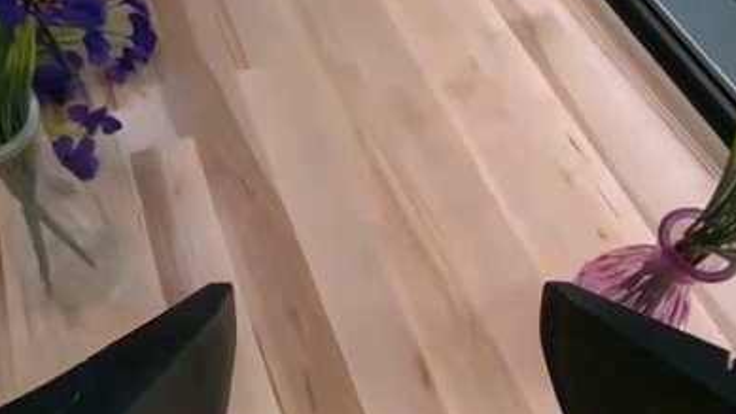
The spot at 528,25 or the spot at 489,392: which one is farther away from the camera?
Answer: Looks like the spot at 528,25.
How far is the spot at 636,74 from where the picture was taken?
Answer: I'd say 487 millimetres.
I need to know which of the spot at 182,329 and the spot at 481,333 is farther from the camera.
Answer: The spot at 481,333, by depth.
I need to know if the spot at 456,214 is closer than 270 millimetres to the camera.
Answer: no
Not the pixel distance, the real one: how far is the spot at 182,329 from the spot at 636,74?
Answer: Around 483 millimetres, point to point.
If I'm looking through this camera, how far away is the spot at 57,80?
Answer: The depth is 426 millimetres.
